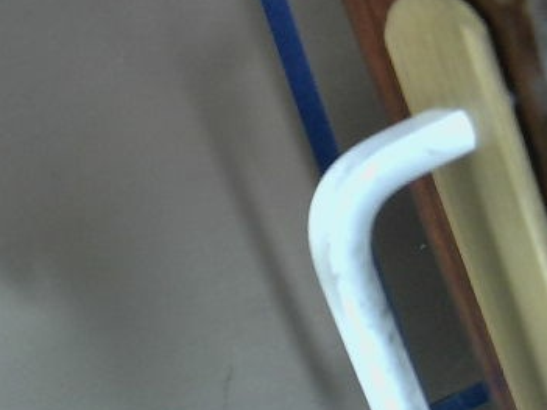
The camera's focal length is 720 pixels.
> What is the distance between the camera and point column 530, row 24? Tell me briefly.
I'd say 136 mm.
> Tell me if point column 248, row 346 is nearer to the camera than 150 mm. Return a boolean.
False
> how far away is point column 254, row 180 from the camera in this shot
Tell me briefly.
Roughly 274 mm.
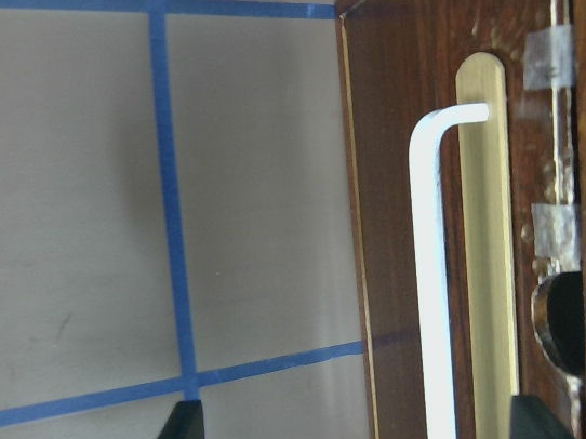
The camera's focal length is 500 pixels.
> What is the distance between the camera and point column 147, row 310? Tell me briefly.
I'd say 323 mm.
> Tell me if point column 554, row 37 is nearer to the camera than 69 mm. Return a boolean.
False
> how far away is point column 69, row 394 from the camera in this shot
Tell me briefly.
Roughly 313 mm.
